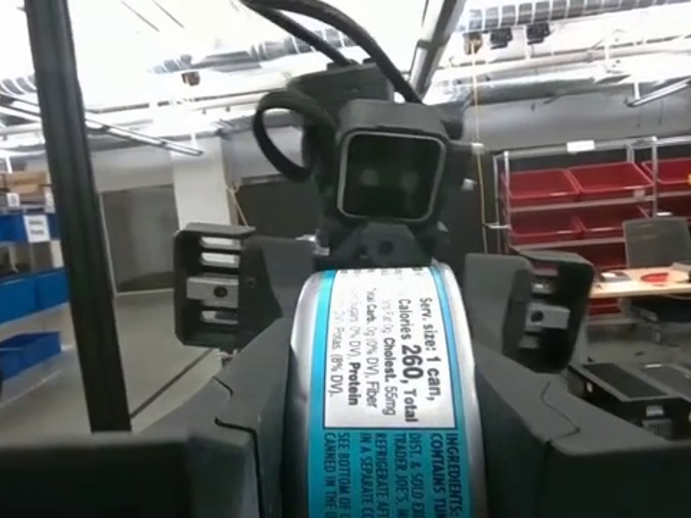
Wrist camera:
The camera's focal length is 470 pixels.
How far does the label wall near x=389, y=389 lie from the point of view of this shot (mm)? about 81 mm
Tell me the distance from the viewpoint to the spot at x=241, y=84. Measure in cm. about 469.3 cm
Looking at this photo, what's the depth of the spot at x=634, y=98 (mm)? about 4783 mm
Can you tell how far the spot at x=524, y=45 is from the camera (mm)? about 4501 mm
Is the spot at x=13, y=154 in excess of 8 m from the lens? nope
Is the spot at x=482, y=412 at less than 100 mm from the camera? yep
